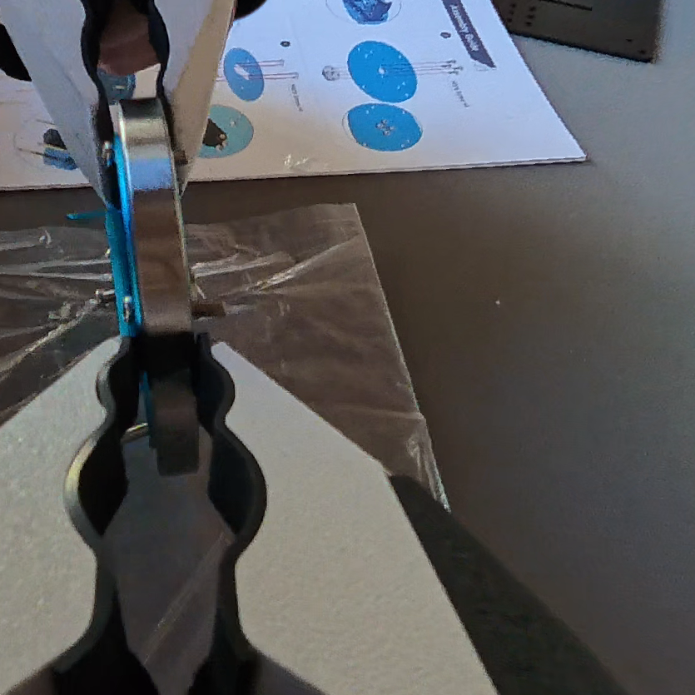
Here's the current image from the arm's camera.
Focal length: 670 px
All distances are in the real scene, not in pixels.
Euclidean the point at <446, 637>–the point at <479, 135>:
30.1 cm
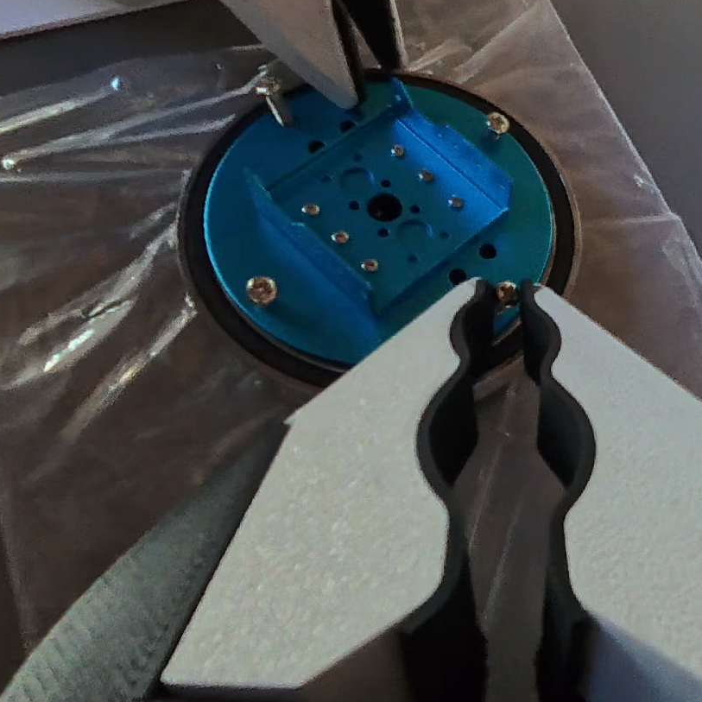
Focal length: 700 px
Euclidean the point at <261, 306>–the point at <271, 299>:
0.3 cm
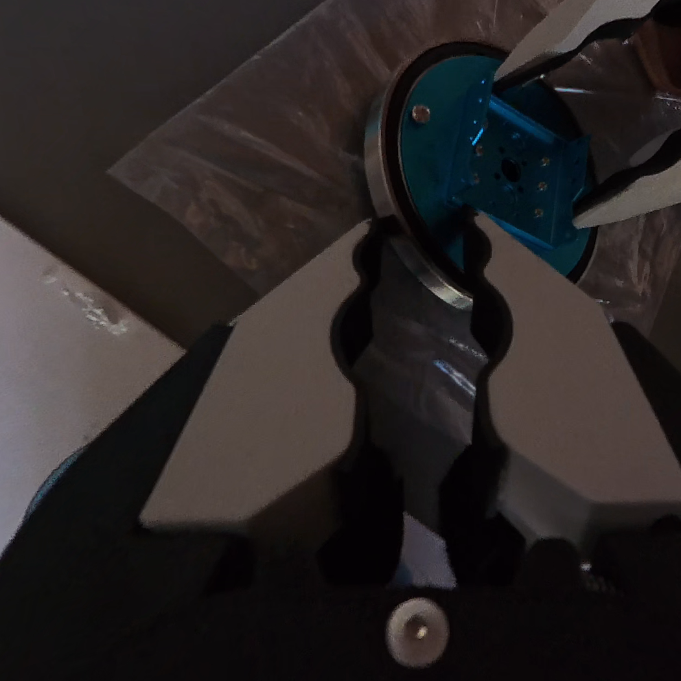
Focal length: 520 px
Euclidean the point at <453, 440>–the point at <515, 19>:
16.8 cm
